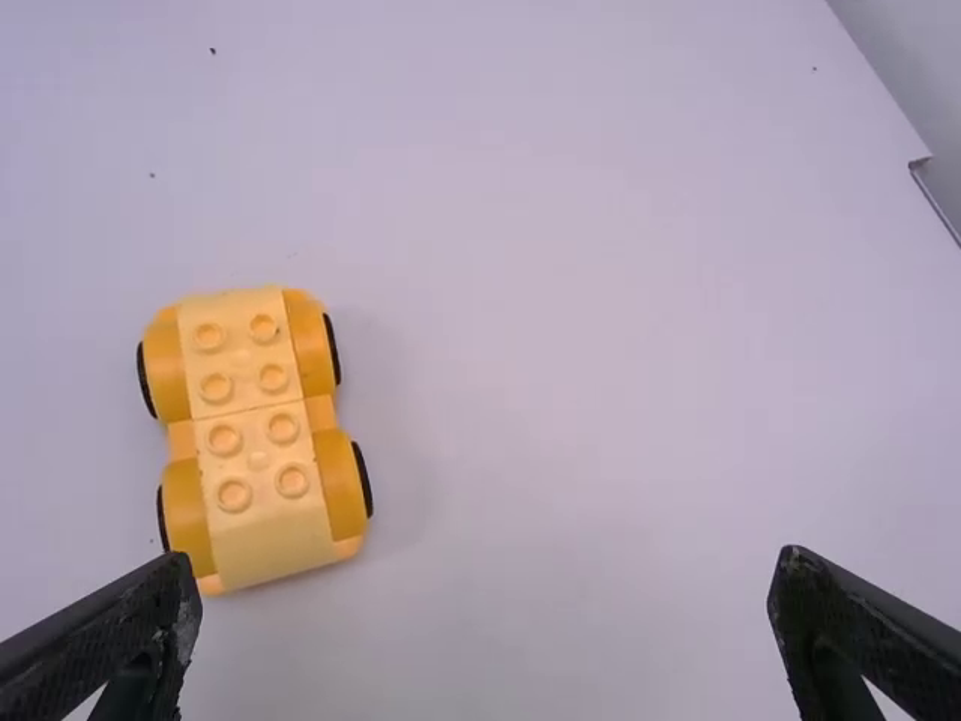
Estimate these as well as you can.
Does the pale yellow plastic four-stud brick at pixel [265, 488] lie left or right of the jaws?
Answer:
left
